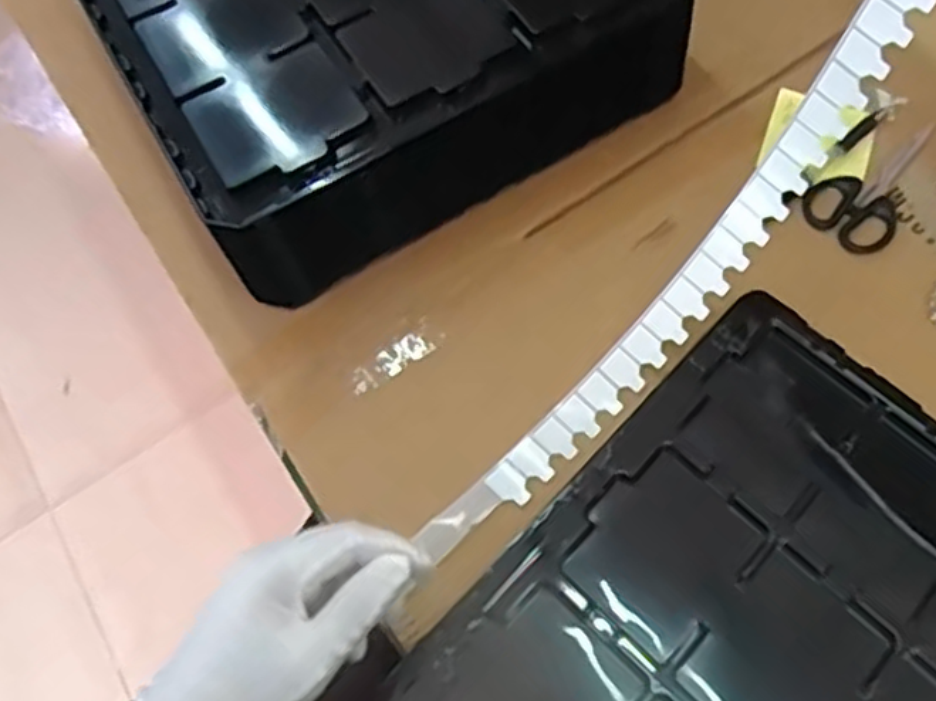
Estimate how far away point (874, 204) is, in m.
0.627
